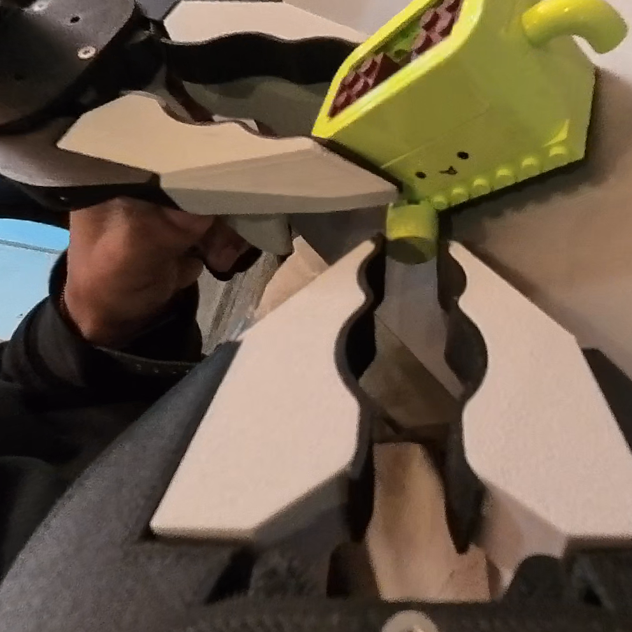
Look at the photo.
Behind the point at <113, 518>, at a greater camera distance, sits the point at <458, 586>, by 6.6 centimeters.
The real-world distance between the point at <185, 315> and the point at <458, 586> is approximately 21.7 centimeters.
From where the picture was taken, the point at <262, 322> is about 10.4 centimeters away.
